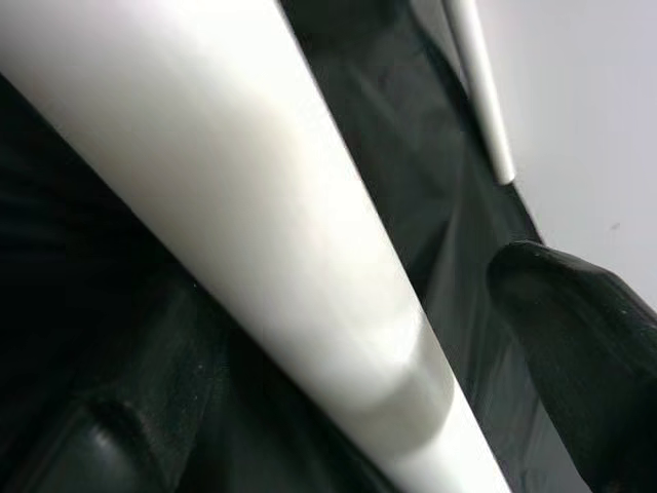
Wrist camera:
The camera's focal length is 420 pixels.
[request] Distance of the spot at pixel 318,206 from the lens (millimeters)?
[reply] 69
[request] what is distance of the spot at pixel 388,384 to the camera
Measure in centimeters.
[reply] 8.8
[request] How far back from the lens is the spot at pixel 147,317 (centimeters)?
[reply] 6.5
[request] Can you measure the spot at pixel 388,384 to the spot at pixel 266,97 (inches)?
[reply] 2.4
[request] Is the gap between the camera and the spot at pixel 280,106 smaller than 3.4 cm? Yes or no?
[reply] No.
